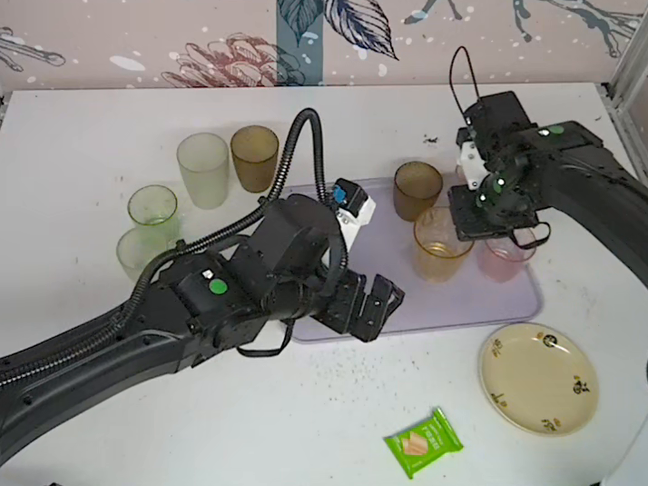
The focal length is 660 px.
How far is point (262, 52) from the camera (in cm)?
121.3
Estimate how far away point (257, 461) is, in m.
0.821
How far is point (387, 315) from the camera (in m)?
0.700
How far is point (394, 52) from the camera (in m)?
1.217
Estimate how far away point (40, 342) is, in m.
0.483
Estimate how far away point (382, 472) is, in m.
0.814
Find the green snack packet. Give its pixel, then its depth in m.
(431, 440), 0.822 m
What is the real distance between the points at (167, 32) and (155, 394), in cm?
61.3
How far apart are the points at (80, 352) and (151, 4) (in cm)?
76.0
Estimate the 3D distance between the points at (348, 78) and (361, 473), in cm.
68.7
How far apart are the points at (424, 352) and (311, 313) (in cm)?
32.5
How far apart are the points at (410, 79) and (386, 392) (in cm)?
59.8
